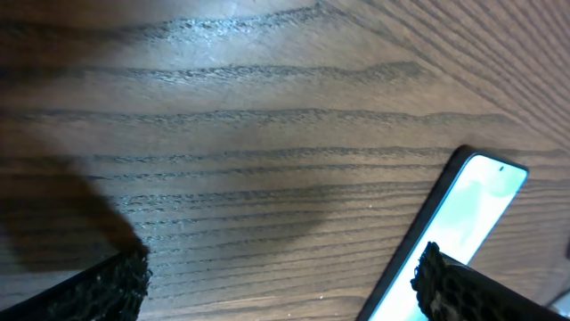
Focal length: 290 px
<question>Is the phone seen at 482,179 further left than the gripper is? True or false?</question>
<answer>false</answer>
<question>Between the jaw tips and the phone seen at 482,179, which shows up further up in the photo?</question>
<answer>the phone seen at 482,179</answer>
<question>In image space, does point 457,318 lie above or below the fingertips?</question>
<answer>below</answer>
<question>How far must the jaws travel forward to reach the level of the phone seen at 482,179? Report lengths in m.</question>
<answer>0.068 m</answer>
